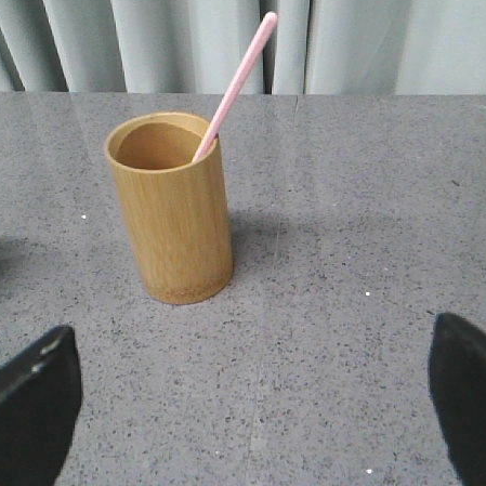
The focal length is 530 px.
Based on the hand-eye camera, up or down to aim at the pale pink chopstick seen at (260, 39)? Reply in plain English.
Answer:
Direction: up.
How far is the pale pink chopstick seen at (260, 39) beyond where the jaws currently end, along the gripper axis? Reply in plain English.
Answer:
Approximately 239 millimetres.
